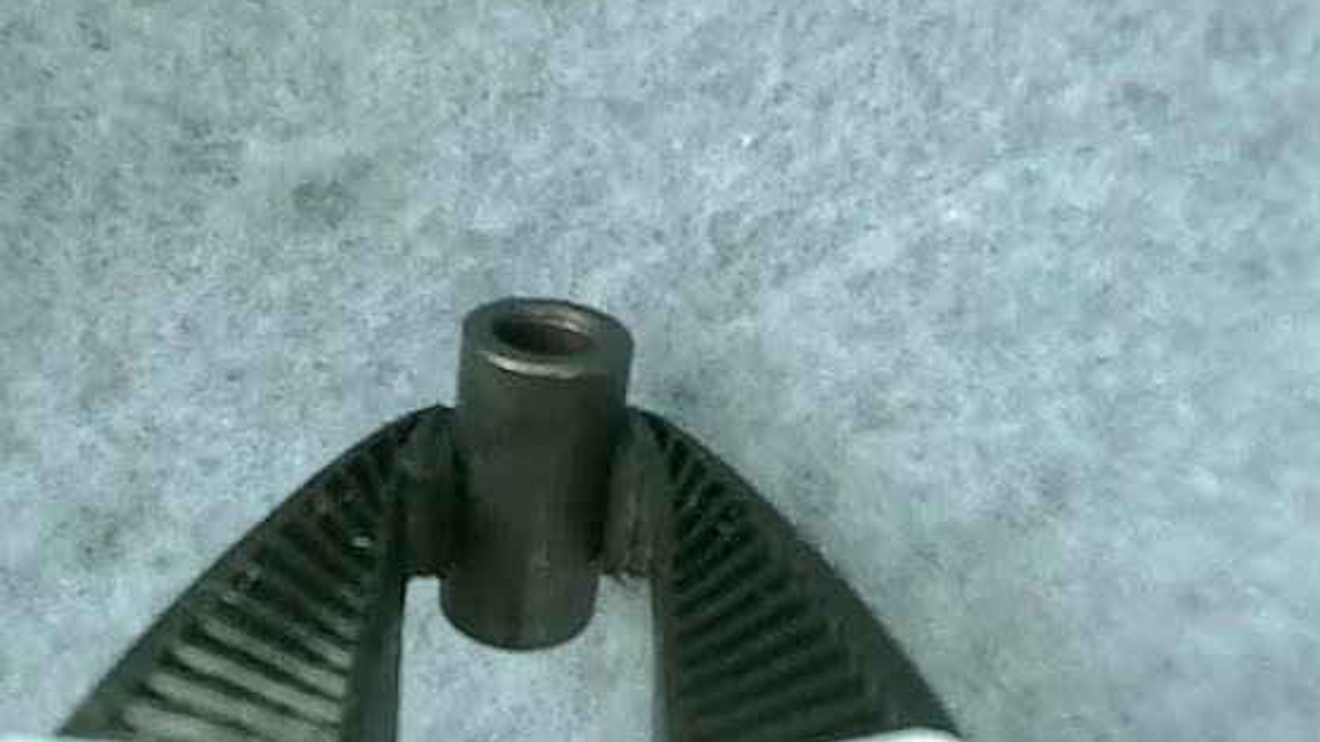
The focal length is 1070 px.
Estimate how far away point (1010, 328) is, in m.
0.133
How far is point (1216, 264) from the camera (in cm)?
12.9
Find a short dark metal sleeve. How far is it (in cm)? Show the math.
Location: (539, 425)
Opposite edges: (524, 649), (549, 301)
Span in pixels = √((549 − 524)² + (649 − 301)²) = 349 px
Real span ≈ 3.8 cm
Depth = focal length × real span / span in pixels = 1070 × 3.8 / 349 = 11.7 cm
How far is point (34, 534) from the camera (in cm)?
15.3
